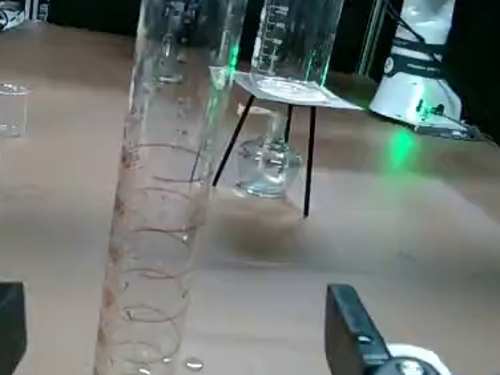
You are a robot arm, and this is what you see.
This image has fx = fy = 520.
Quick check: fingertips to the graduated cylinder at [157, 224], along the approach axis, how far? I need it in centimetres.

1.2

